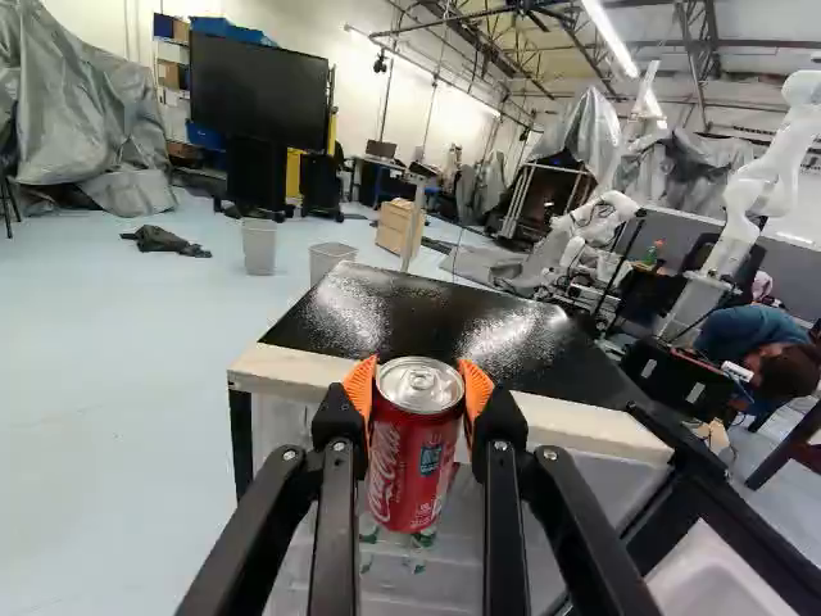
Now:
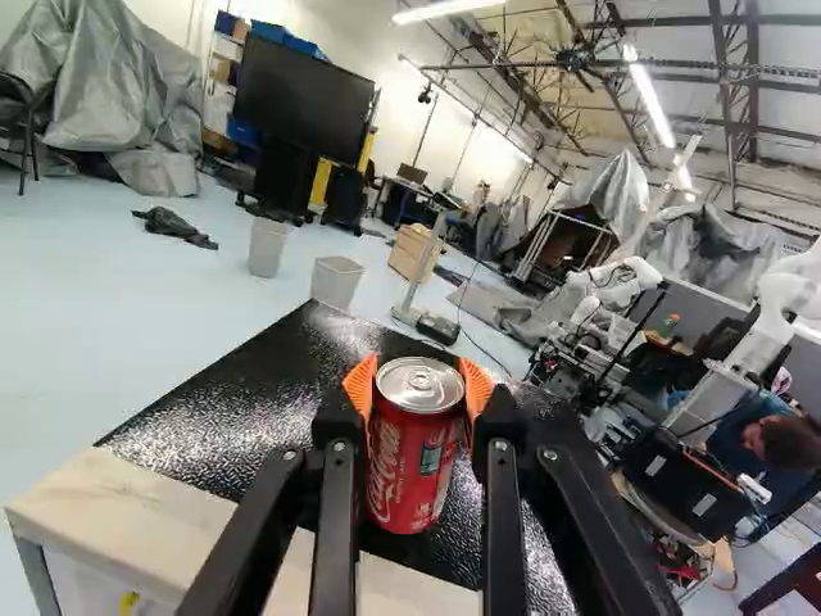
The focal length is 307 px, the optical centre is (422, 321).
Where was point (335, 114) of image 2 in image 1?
[295, 101]
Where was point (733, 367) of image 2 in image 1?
[708, 273]
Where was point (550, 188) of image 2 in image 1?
[523, 139]
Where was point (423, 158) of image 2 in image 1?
[390, 131]
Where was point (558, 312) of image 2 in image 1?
[547, 259]
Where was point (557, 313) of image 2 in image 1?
[546, 261]
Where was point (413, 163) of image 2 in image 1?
[380, 138]
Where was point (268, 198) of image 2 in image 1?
[244, 199]
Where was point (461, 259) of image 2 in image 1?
[445, 228]
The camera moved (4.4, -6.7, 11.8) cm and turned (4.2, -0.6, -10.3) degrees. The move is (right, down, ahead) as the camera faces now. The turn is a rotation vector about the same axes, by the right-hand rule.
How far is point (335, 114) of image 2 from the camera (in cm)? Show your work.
In image 1: (295, 101)
Lens distortion: small
With the camera's turn undone = (295, 101) rotated by (-4.2, 0.6, 10.3) degrees = (342, 117)
Parallax in x = 342 - 335 = 7 px, too small to triangulate
Depth: about 327.4 cm
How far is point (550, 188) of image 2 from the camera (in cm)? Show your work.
In image 1: (523, 139)
Lens distortion: small
With the camera's turn undone = (523, 139) rotated by (-4.2, 0.6, 10.3) degrees = (551, 188)
Parallax in x = 551 - 550 = 1 px, too small to triangulate
Depth: about 824.0 cm
